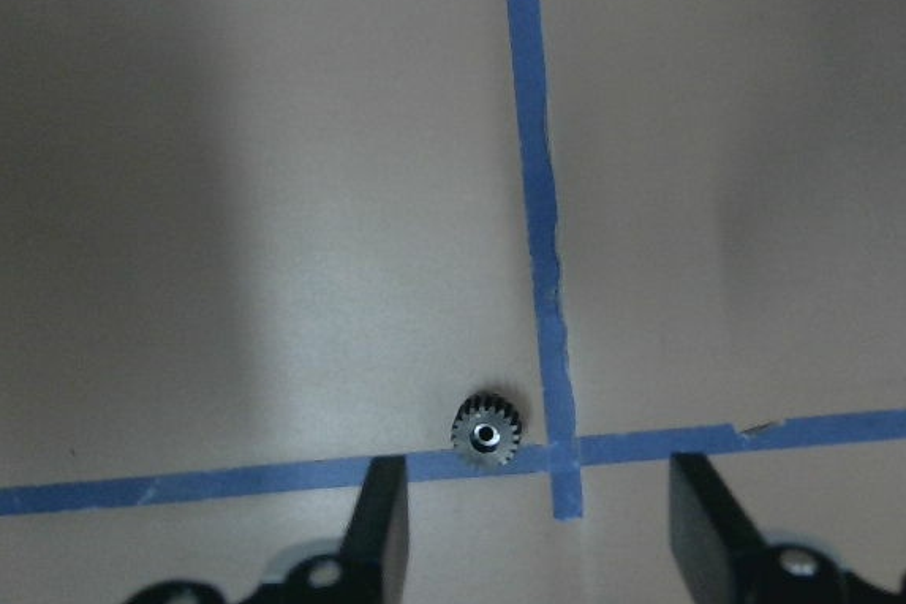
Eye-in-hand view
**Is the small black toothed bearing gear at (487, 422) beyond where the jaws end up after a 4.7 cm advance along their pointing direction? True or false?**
True.

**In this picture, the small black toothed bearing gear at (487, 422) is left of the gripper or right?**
Left.

